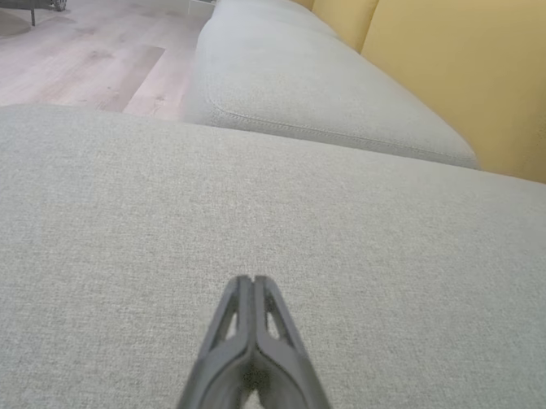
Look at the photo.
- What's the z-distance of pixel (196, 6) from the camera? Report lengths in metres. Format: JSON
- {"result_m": 3.645}
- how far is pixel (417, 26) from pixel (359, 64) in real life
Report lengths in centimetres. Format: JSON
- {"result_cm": 26.6}
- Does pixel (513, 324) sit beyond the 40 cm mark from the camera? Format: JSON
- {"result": false}
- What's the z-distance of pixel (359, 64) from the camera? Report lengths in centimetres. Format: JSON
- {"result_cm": 117.2}
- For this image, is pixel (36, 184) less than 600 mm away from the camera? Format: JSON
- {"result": true}
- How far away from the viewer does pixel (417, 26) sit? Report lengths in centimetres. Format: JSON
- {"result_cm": 128.1}
